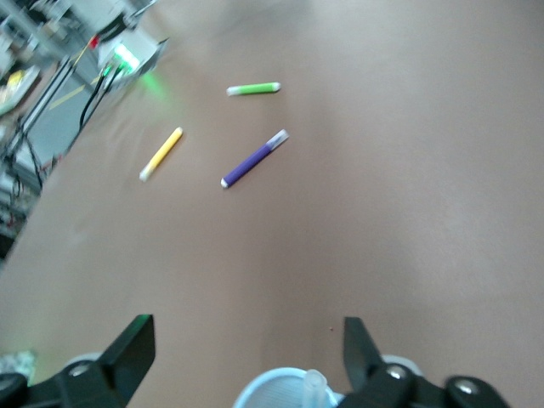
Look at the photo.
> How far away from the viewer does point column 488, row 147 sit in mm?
Its depth is about 361 mm.
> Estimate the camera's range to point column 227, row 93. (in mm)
Depth: 712 mm.
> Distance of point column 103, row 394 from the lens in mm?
I'd say 92 mm.
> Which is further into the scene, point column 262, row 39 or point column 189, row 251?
Looks like point column 262, row 39.
